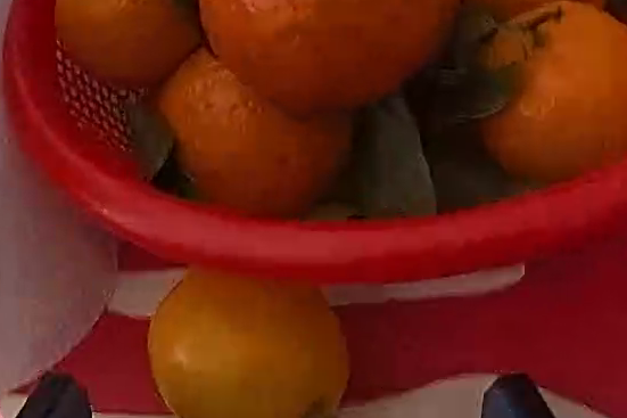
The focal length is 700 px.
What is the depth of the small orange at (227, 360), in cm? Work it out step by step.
Physical size: about 3.5 cm
Edge pixels: (147, 349), (348, 377)
Apparent size = sqrt((348 - 147)^2 + (377 - 349)^2) = 203 px
Distance = focal length * physical size / apparent size = 700 * 3.5 / 203 = 12.1 cm
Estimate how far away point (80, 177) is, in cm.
11.3
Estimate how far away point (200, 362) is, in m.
0.113
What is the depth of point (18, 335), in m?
0.144
